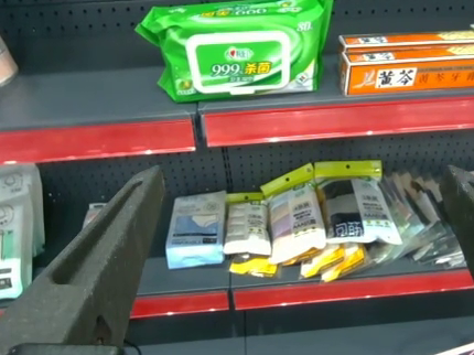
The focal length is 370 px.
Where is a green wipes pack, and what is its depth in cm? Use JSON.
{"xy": [235, 43], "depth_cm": 40.1}
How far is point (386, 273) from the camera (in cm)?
74.5
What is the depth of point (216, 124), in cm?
44.7
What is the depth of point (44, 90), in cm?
50.4
